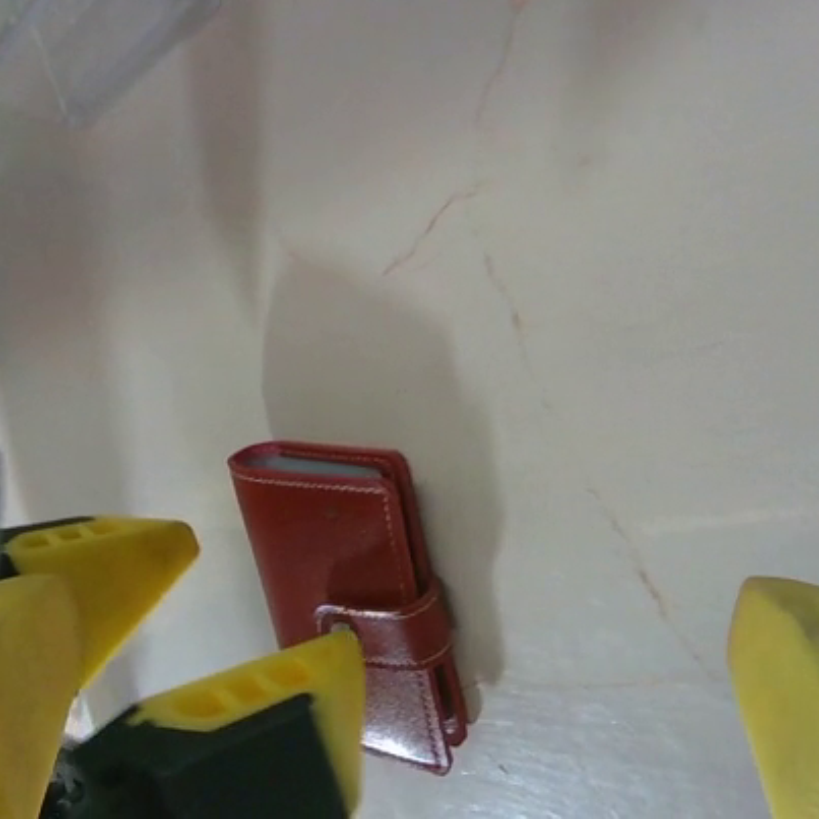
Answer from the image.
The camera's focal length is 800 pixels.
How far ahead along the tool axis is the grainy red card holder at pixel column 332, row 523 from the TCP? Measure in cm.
12.6
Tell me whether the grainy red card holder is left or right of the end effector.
left
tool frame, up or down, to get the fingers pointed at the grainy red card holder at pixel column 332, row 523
down
